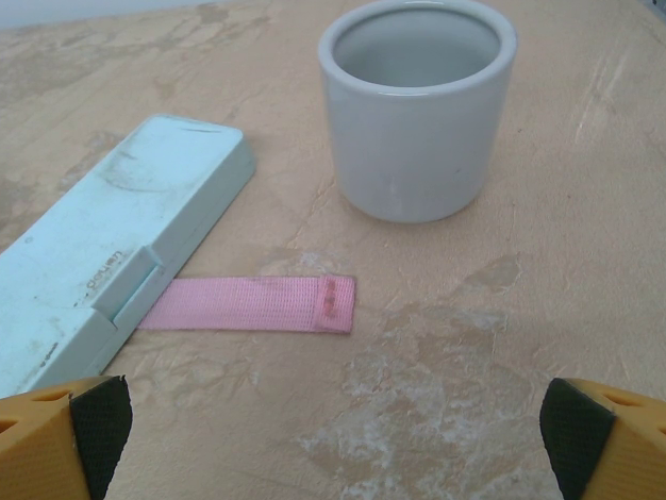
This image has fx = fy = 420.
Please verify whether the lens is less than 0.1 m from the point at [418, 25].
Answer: no
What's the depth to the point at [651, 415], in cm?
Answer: 7.2 cm
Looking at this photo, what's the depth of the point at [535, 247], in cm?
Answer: 18.1 cm
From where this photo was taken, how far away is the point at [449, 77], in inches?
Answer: 7.0 in
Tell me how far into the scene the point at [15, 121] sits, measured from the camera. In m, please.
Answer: 0.283 m
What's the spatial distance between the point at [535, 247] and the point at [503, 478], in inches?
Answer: 3.8 in
